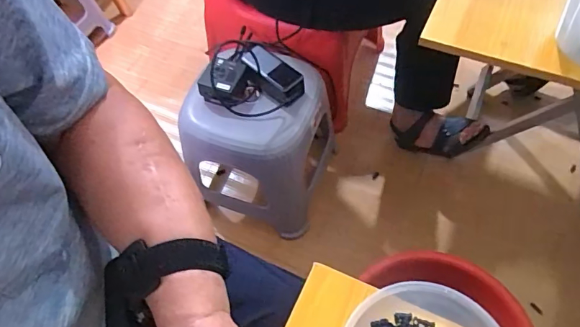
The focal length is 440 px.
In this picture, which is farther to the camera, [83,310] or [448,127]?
[448,127]

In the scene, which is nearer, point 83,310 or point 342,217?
point 83,310

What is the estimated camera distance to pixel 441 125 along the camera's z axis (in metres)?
1.049

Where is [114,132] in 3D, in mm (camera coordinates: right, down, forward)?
(-128, -23, 318)

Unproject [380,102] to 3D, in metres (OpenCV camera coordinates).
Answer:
(0.264, -0.177, 1.273)

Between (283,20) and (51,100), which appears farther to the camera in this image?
(283,20)

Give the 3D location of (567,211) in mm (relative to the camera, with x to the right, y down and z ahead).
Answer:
(665, 115, 1047)

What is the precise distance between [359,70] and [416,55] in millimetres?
384

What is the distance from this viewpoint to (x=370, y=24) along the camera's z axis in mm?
949

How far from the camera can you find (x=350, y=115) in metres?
1.263

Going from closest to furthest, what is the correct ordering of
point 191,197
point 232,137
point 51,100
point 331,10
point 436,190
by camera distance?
point 51,100
point 191,197
point 232,137
point 331,10
point 436,190

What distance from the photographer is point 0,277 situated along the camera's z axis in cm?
25.2

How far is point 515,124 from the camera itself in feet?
3.149

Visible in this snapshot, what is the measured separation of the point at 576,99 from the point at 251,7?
0.708 m

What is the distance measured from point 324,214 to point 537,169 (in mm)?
556

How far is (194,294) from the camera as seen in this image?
270 millimetres

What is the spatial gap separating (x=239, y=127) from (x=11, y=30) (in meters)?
0.614

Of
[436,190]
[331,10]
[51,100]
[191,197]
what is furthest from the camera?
[436,190]

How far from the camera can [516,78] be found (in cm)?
119.6

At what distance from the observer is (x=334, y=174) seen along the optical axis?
3.710 ft

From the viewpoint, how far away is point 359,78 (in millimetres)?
1314

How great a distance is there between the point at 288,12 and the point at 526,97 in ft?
2.374

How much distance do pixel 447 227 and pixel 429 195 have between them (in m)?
0.091
